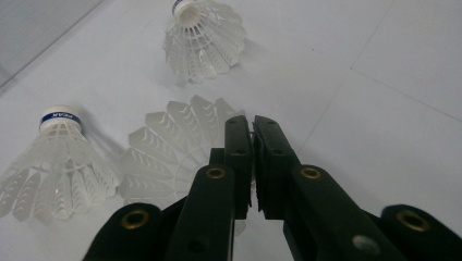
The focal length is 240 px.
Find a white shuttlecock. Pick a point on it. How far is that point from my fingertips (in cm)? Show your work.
Where the fingertips would meet: pixel (249, 144), depth ≈ 11.2 cm
White shuttlecock: pixel (197, 61), depth ≈ 20.7 cm
Ahead = object depth - fingertip depth = 20.7 - 11.2 = 9.5 cm
Right of the fingertips ≈ -3.8 cm
Down from the fingertips ≈ -6.7 cm
Total distance = √(ahead² + right² + down²) = √(9.5² + (-3.8)² + (-6.7)²) = 12.2 cm
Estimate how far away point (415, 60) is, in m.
0.20
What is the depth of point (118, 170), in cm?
17.5
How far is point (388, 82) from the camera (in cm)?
19.0
